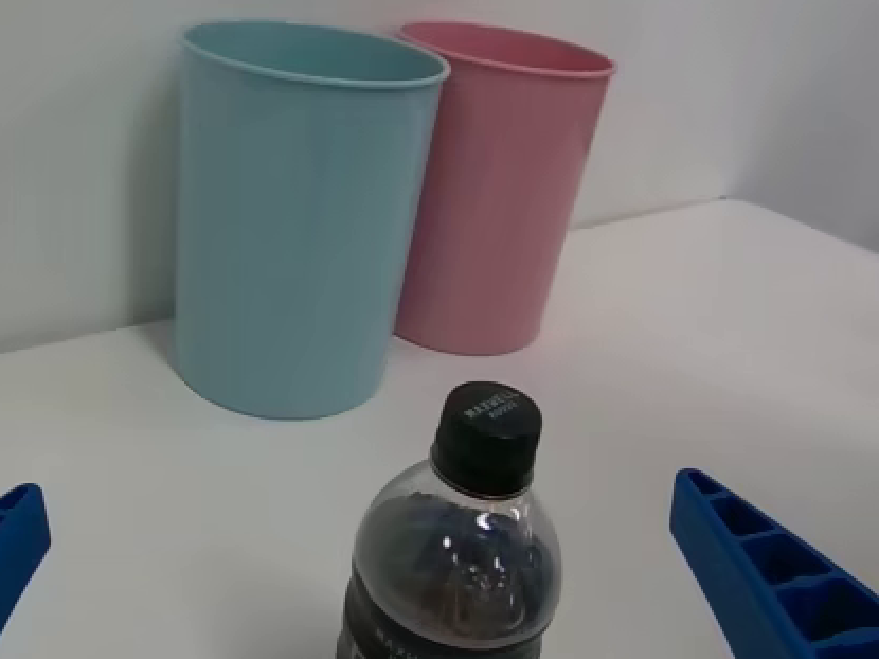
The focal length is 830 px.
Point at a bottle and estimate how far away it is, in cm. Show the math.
Position in the image: (441, 634)
Edges: (343, 604), (541, 640)
Apparent span = √((541 - 343)² + (640 - 604)²) = 201 px
Real span ≈ 6.6 cm
Depth = focal length · real span / apparent span = 830 · 6.6 / 201 = 27.3 cm
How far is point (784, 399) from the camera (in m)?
0.633
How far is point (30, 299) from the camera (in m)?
0.561
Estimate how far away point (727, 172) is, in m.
1.026
